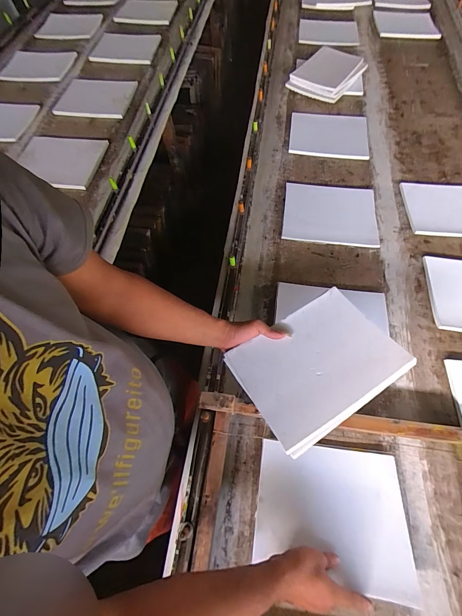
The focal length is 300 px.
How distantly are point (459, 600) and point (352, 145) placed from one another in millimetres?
1105

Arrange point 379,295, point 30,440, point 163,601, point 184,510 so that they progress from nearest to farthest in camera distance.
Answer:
1. point 30,440
2. point 163,601
3. point 184,510
4. point 379,295

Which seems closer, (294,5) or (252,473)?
(252,473)

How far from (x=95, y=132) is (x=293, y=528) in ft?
4.003

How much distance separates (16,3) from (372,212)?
74.70 inches

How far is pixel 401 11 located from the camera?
4.337 ft

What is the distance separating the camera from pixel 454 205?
0.854m

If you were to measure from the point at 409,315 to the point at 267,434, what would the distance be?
45.2 centimetres

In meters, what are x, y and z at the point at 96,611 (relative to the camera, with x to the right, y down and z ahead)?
(-0.149, 0.336, 0.360)

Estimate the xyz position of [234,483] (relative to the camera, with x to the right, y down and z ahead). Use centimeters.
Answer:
(0.7, 33.5, 60.0)

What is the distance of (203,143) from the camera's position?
1.544 m

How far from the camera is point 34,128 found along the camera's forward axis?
101.5cm

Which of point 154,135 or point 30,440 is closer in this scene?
point 30,440

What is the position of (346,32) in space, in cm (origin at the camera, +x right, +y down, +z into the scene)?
(49.8, -118.5, 124.1)

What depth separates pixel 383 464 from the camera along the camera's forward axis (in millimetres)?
595

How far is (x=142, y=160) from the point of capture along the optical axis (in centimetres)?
96.2

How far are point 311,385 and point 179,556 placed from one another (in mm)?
357

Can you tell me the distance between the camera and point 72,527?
316 mm

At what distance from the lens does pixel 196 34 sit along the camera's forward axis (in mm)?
1227

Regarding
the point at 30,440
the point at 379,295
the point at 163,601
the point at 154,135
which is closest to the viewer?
the point at 30,440

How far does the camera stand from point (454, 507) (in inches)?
22.26

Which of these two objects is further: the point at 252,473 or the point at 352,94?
the point at 352,94

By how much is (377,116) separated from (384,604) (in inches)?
51.21
